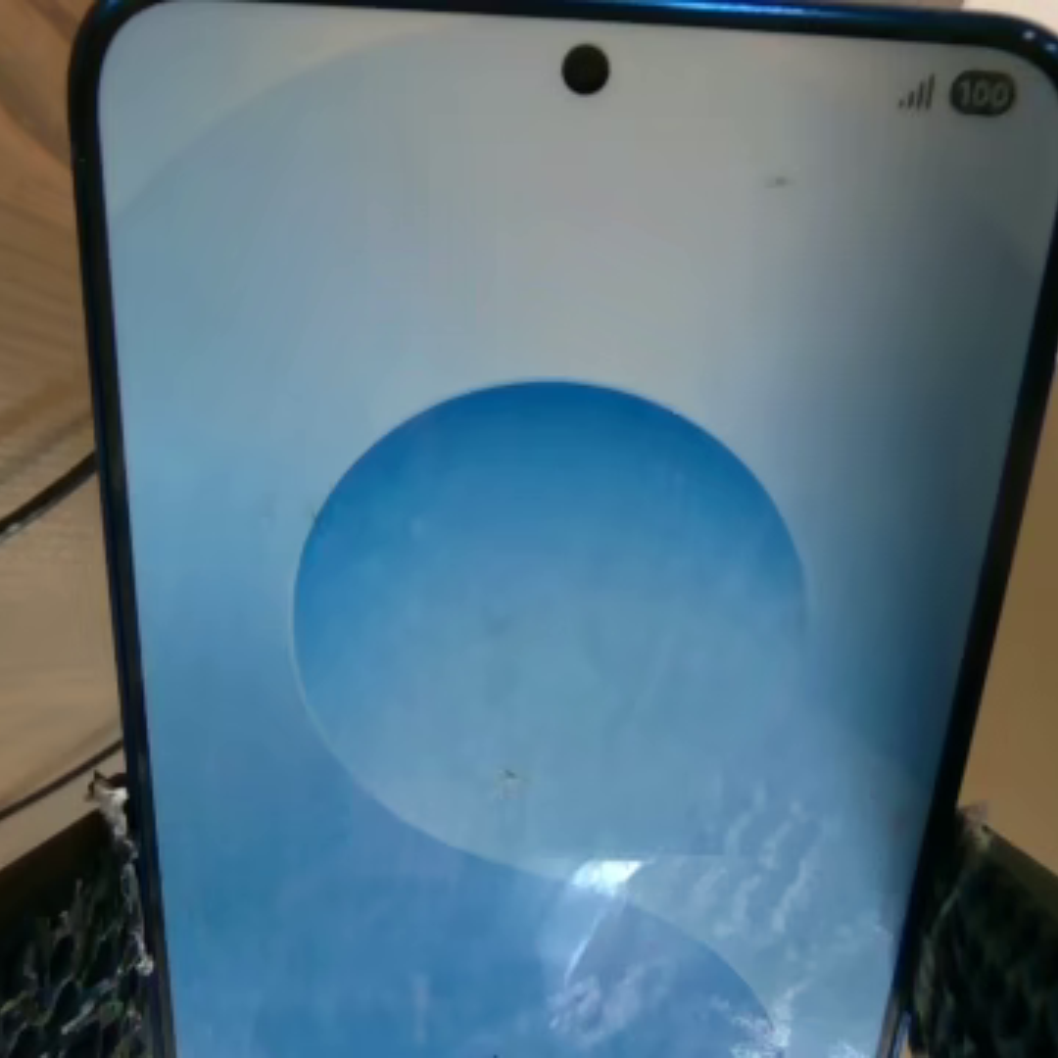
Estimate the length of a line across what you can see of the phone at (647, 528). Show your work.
Real size ≈ 7.1 cm
Opposite edges: (107, 528), (1015, 528)
Apparent size = 1015 - 107 = 908 px
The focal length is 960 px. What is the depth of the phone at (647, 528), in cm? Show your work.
Distance = focal length · real size / apparent size = 960 · 7.1 / 908 = 7.5 cm
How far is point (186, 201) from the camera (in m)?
0.07
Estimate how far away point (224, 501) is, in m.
0.07
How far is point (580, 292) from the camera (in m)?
0.07
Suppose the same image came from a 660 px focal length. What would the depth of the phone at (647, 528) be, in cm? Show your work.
Distance = focal length · real size / apparent size = 660 · 7.1 / 908 = 5.2 cm
